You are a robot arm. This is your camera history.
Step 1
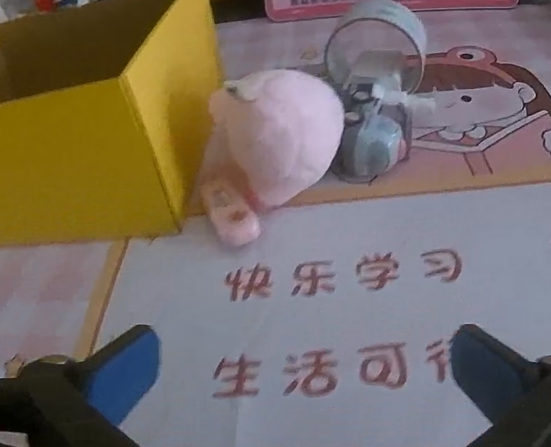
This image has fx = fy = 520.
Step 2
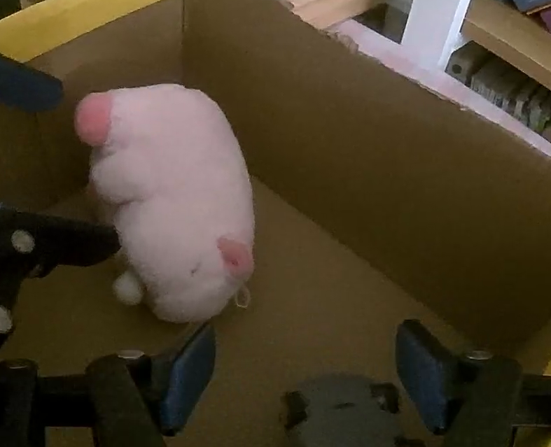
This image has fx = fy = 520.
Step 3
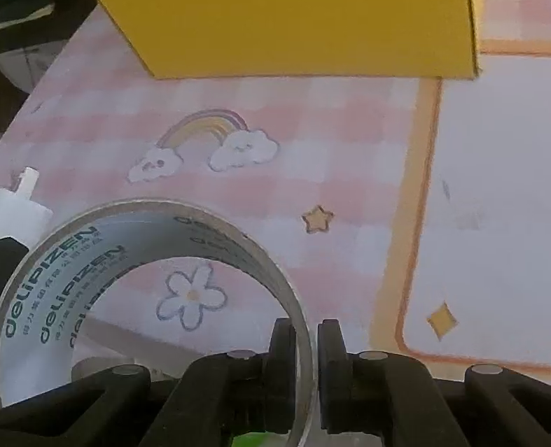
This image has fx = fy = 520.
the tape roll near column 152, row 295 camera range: 28 centimetres
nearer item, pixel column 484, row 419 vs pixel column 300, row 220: pixel column 484, row 419
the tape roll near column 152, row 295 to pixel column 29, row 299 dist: 16 centimetres
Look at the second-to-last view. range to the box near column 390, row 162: 21 centimetres
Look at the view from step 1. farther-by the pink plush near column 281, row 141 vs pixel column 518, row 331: 6 centimetres
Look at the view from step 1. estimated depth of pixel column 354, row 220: 33 centimetres
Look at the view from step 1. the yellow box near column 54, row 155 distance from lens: 30 centimetres
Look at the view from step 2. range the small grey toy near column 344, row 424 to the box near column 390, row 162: 11 centimetres
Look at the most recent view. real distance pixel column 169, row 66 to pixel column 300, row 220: 17 centimetres
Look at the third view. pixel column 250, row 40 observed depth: 32 centimetres
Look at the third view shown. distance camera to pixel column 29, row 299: 13 centimetres
